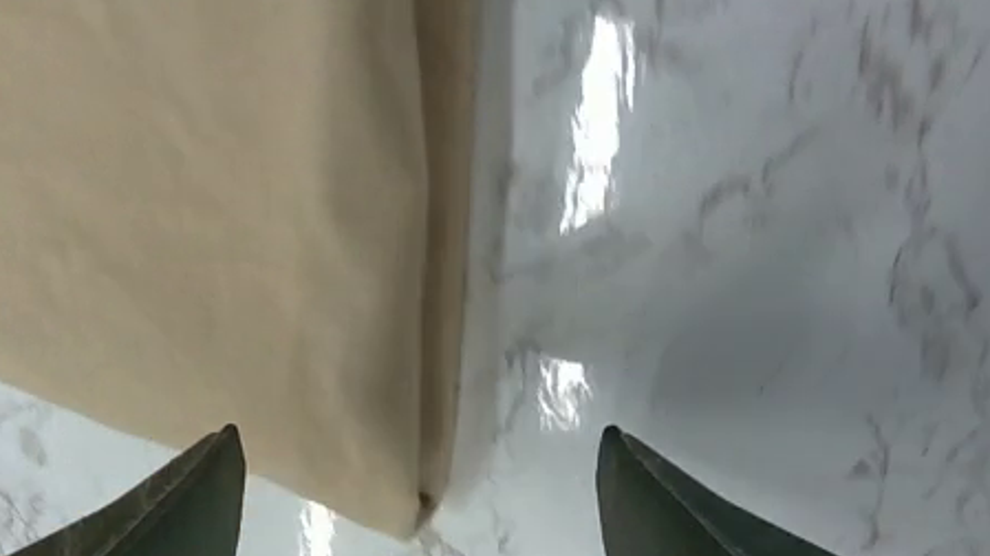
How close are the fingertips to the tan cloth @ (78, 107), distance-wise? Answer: 11.9 cm
